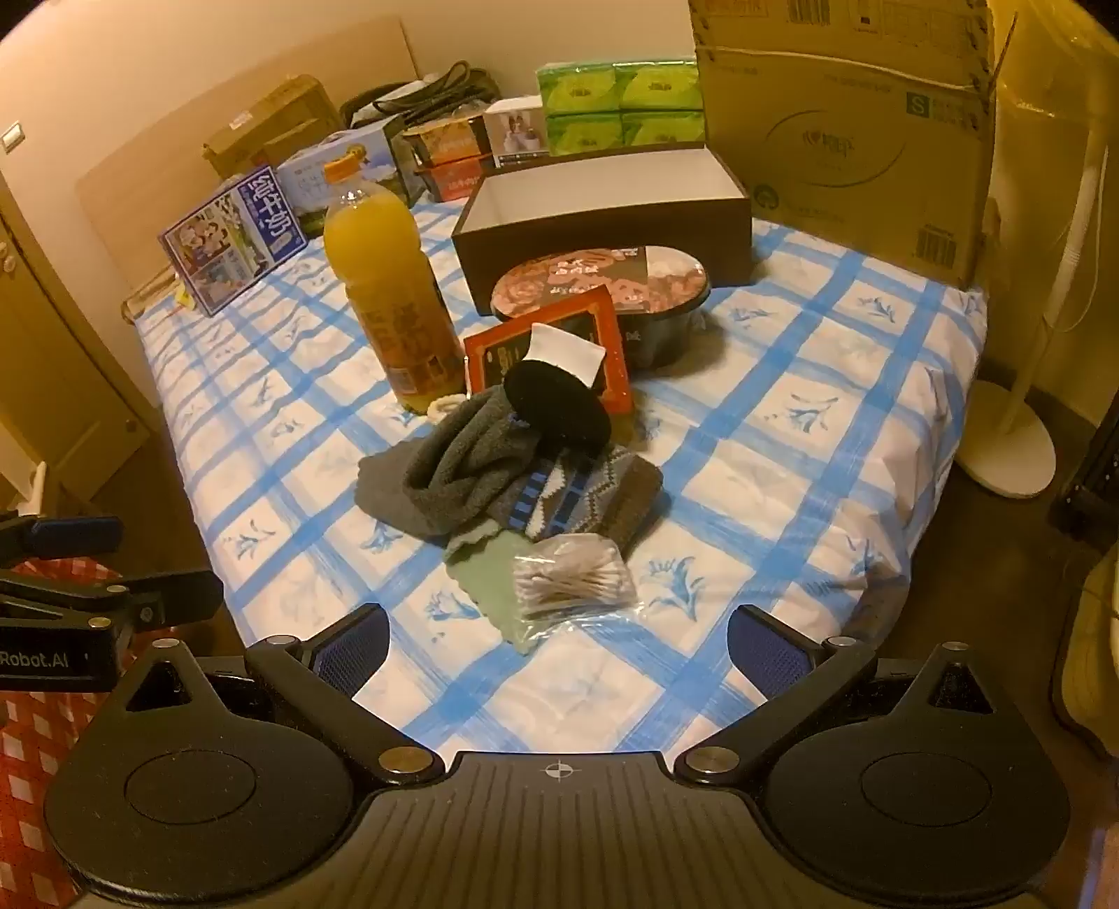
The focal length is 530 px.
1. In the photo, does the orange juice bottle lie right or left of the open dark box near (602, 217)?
Left.
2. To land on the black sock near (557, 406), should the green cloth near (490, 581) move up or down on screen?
Up.
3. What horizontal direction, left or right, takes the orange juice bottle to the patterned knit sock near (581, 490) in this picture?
Right.
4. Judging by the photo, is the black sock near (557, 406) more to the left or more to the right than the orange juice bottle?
Right.
